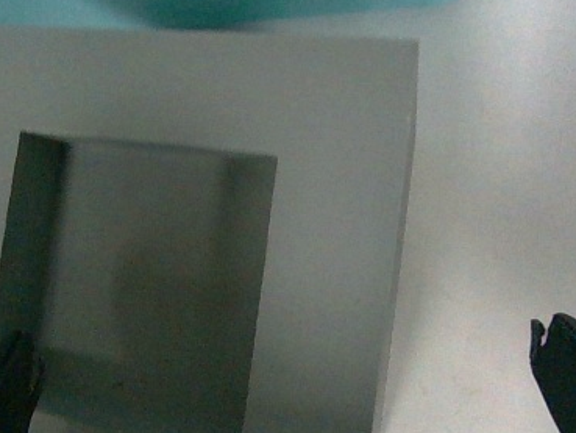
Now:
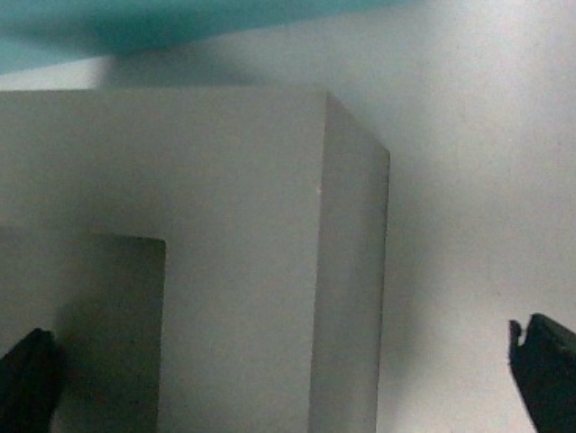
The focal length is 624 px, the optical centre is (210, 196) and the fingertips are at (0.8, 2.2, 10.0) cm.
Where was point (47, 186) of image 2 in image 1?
[171, 110]
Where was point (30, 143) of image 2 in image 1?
[160, 73]
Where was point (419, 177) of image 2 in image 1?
[437, 155]
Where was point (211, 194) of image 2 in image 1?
[318, 121]
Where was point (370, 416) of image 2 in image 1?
[387, 353]
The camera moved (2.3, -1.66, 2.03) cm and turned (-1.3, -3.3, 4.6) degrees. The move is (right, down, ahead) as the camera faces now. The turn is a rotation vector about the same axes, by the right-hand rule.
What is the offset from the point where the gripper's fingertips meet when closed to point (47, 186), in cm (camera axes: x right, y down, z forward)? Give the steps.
Match in image 1: (171, 110)
Lens distortion: small
Corrected for the turn = (171, 110) rotated by (1.3, 3.3, -4.6) degrees = (200, 98)
Parallax in x = 200 - 47 = 153 px
Pixels from centre = 200 - 210 = -10 px
Depth = (focal length * move right - pixels from centre * move ahead) / parallax = (624 * 2.3 - (-10) * 2.03) / 153 = (1435.2 - (-20.3)) / 153 = 1455.5 / 153 = 9.5 cm
Right of the camera = (x - centre x) * depth / focal length = (47 - 210) * 9.5 / 624 = -2.5 cm
Down from the camera = (y - centre y) * depth / focal length = (186 - 196) * 9.5 / 624 = -0.2 cm
Offset = (right, down, depth) - fingertips = (-2.5, -0.2, 9.5) - (0.8, 2.2, 10.0) = (-3.3, -2.4, -0.5) cm
If I closed now, would that point be between the fingertips? no
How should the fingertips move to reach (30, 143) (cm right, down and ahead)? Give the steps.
Match in image 1: (160, 73)
Lens distortion: small
Corrected for the turn = (160, 73) rotated by (1.3, 3.3, -4.6) degrees = (186, 62)
Parallax in x = 186 - 30 = 156 px
Pixels from centre = 186 - 210 = -24 px
Depth = (focal length * move right - pixels from centre * move ahead) / parallax = (624 * 2.3 - (-24) * 2.03) / 156 = (1435.2 - (-48.72)) / 156 = 1483.92 / 156 = 9.5 cm
Right of the camera = (x - centre x) * depth / focal length = (30 - 210) * 9.5 / 624 = -2.7 cm
Down from the camera = (y - centre y) * depth / focal length = (143 - 196) * 9.5 / 624 = -0.8 cm
Offset = (right, down, depth) - fingertips = (-2.7, -0.8, 9.5) - (0.8, 2.2, 10.0) = (-3.5, -3.0, -0.5) cm
If I closed now, would that point be between the fingertips? no
